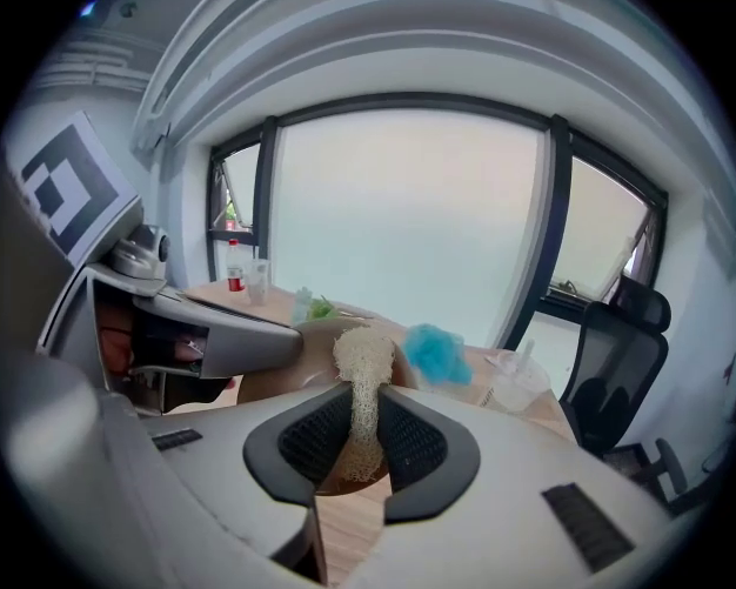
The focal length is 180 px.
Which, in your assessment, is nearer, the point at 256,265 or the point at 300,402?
the point at 300,402

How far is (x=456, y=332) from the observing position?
880 mm

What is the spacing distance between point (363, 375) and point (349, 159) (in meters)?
1.054

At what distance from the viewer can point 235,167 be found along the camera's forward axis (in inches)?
44.39

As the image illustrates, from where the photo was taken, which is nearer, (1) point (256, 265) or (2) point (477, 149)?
(1) point (256, 265)

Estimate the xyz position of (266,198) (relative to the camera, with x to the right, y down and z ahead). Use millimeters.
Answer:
(-704, -665, 1033)

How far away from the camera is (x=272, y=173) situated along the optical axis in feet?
3.265

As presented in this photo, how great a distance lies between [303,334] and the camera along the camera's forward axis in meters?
0.133

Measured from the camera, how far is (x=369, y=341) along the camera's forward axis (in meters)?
0.110

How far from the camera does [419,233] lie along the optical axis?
810 millimetres

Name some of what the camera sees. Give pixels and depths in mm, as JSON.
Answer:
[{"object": "pale loofah scrubber", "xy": [365, 359], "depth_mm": 104}]

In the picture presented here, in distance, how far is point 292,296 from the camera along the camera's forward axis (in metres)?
0.660

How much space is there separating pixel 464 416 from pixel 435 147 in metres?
0.991

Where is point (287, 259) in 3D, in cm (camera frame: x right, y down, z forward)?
(-55.4, -24.2, 114.1)

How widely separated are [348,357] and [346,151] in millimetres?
1076

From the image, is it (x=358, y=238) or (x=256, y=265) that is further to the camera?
(x=358, y=238)

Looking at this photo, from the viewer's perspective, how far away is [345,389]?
0.093 meters

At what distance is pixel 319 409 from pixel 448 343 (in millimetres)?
375
